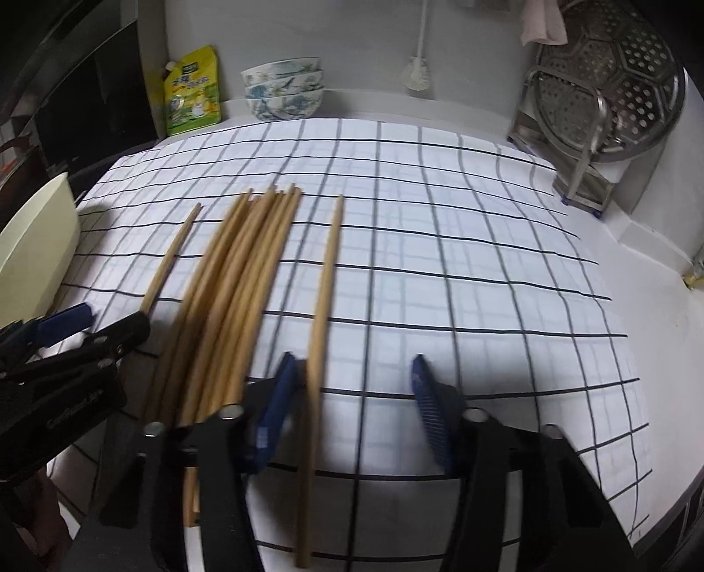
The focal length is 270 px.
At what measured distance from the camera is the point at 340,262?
6.55 inches

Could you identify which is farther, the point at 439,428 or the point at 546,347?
the point at 546,347

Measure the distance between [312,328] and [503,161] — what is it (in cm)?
28.4

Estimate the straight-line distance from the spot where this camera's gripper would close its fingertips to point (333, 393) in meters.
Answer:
0.016

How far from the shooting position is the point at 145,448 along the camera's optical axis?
52mm

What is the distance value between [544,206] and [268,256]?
0.281m

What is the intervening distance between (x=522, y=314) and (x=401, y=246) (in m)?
0.092

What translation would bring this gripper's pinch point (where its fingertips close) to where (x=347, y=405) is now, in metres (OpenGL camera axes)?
(-0.004, -0.011, 0.014)

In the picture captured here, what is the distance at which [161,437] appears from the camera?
0.057 m

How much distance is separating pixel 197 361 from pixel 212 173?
8.69 inches

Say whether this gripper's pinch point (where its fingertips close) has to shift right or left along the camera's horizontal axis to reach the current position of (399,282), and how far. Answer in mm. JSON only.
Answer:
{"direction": "right", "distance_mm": 26}

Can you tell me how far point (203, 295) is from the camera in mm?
142

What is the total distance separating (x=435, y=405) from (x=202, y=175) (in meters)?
0.303

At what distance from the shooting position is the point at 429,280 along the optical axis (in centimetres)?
16.0

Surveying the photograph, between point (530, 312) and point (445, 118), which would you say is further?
point (445, 118)

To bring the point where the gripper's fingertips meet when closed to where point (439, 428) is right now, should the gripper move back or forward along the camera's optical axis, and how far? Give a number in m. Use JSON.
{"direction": "back", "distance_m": 0.054}

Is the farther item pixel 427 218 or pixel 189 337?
pixel 427 218

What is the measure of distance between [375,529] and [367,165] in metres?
0.283

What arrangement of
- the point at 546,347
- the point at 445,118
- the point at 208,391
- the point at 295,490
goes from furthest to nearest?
the point at 445,118
the point at 546,347
the point at 208,391
the point at 295,490

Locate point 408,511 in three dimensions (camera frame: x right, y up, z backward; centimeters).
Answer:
(2.3, -8.8, -8.6)

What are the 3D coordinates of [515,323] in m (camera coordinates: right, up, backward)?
(0.097, -0.014, -0.142)

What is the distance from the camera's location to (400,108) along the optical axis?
0.370 metres

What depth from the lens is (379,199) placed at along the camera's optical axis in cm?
20.9

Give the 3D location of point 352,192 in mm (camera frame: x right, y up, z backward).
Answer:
(-1, 91, -215)

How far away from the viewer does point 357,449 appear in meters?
0.103

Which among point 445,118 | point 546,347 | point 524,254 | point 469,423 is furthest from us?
point 445,118

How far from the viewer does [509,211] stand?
21.1cm
